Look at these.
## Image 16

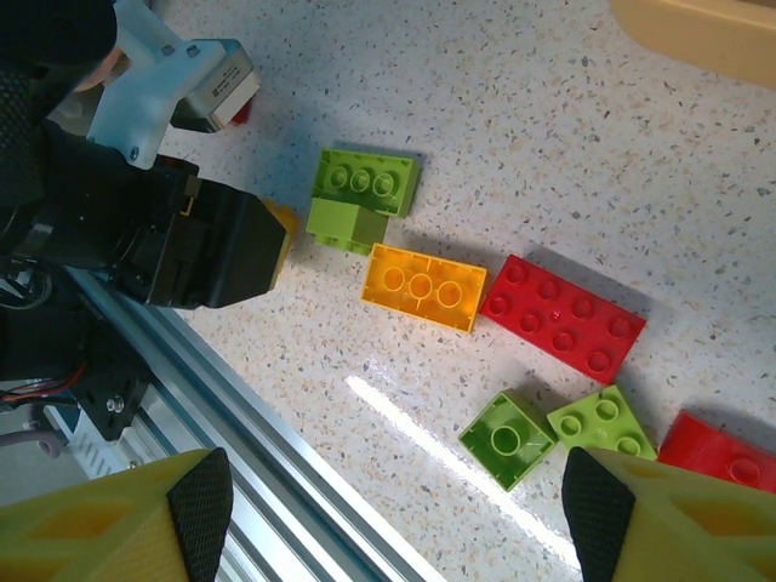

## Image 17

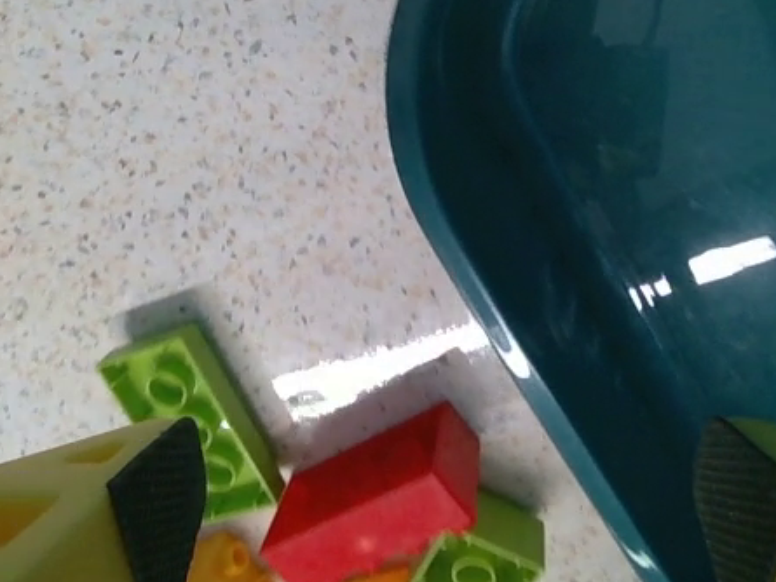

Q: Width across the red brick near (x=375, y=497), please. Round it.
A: 4 cm
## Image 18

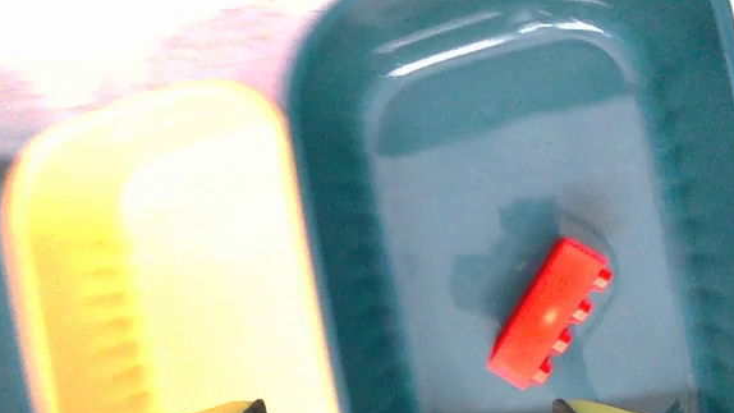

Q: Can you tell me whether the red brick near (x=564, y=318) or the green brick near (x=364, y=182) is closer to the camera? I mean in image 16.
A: The red brick
